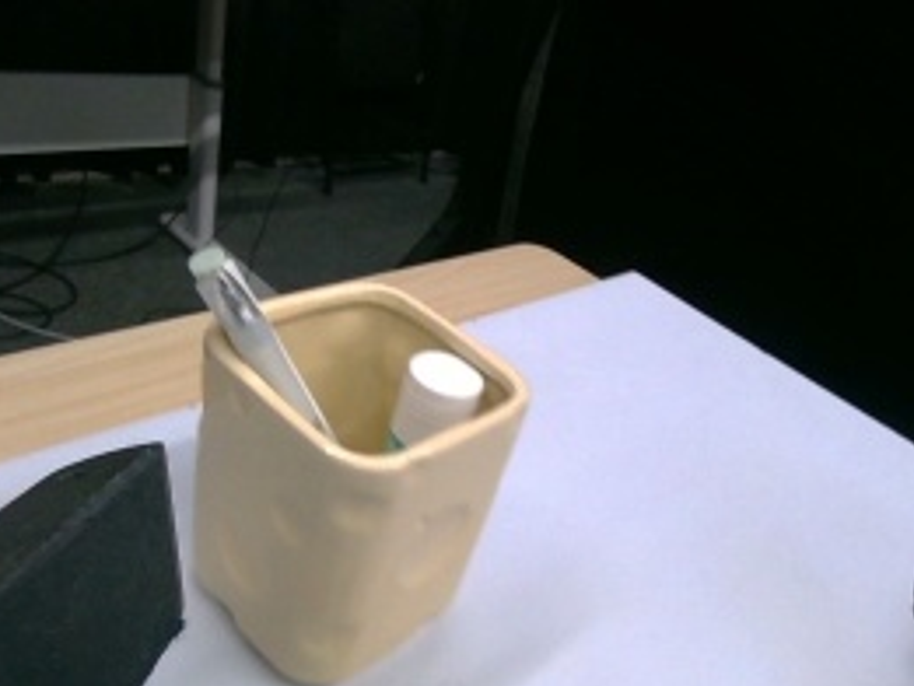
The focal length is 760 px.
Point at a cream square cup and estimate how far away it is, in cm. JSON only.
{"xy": [337, 526], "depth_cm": 21.0}
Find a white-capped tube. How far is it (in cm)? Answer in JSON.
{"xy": [439, 390], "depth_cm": 24.4}
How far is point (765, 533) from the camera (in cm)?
39.9
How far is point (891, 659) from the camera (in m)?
0.351
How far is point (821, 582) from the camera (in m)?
0.380
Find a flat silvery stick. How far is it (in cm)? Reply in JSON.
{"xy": [260, 341], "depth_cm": 21.8}
